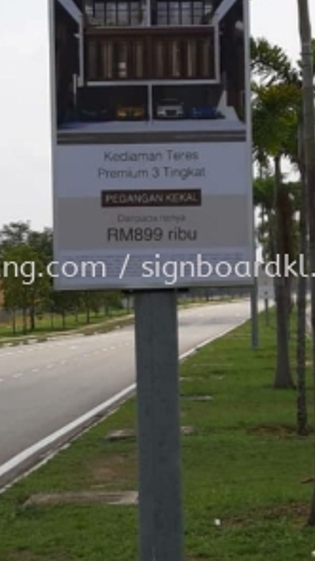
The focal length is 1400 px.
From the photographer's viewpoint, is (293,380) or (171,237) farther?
(293,380)

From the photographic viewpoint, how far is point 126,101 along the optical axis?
6.64m

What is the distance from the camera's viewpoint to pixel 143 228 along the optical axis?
665 cm

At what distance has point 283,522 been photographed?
10.2 metres

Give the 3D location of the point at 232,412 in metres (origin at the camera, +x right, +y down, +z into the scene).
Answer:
(1.11, 1.96, 20.83)

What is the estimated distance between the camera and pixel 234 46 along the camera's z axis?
6690mm

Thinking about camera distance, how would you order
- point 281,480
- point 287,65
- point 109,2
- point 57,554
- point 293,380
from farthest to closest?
point 293,380 > point 287,65 > point 281,480 > point 57,554 > point 109,2

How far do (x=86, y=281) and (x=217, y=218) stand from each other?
69 centimetres

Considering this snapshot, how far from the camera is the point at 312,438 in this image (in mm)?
16728

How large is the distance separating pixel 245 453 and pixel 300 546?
5.97 m

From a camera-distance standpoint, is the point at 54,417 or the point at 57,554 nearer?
the point at 57,554

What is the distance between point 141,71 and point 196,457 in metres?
8.96

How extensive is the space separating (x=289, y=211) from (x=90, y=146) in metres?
18.1

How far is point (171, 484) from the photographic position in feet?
22.0

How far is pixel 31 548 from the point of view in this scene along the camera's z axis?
986cm

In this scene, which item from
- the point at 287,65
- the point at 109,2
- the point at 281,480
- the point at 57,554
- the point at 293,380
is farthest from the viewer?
the point at 293,380

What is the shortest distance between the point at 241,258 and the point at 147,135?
746 mm

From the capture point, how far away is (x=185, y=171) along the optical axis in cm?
665

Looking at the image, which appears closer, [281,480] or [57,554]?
[57,554]

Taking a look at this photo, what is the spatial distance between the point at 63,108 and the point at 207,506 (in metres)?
5.23

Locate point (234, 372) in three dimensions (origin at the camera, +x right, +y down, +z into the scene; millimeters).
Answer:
(1758, 2104, 32029)

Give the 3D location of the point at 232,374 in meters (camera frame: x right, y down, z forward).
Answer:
(1.67, 2.10, 31.26)

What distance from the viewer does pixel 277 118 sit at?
1662 cm
